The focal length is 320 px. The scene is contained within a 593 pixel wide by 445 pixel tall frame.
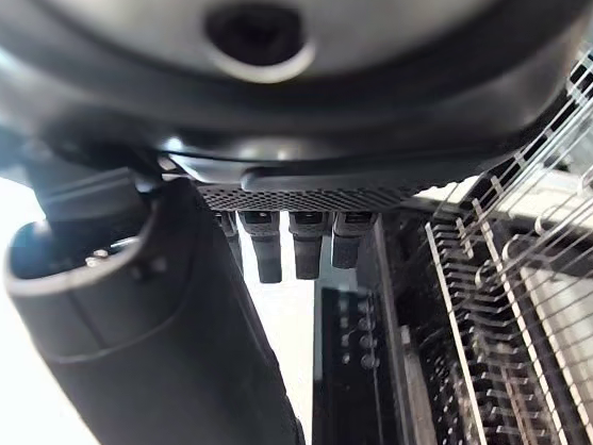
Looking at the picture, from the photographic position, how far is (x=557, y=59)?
51 mm

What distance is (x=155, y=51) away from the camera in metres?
0.047

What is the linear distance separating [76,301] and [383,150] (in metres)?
0.058

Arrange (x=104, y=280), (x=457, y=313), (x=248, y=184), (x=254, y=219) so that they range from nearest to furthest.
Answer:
(x=104, y=280), (x=248, y=184), (x=254, y=219), (x=457, y=313)

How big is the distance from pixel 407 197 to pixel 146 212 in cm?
6.9

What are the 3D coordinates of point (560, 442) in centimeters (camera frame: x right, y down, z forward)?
(29.2, 24.3, 33.9)

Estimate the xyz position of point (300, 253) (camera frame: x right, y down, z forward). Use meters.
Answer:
(0.002, 0.017, 0.171)

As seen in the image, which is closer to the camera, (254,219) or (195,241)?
(195,241)

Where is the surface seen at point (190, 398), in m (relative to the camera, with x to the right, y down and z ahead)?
(-0.020, 0.034, 0.060)

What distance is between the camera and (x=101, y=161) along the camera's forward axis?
2.16 inches

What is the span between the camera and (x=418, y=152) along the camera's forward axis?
0.209 ft

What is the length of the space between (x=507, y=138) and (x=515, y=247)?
0.537m

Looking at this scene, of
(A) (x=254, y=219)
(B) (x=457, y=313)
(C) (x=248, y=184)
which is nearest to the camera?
(C) (x=248, y=184)

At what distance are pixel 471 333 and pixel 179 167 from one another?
18.06 inches

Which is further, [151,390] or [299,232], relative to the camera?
[299,232]

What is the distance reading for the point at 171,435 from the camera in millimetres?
60

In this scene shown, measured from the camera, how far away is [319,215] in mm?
144

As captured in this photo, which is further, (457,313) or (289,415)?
(457,313)

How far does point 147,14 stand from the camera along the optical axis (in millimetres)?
43

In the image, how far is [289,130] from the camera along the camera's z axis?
5.7cm

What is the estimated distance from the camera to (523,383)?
375 millimetres

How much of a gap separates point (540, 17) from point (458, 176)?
31 millimetres
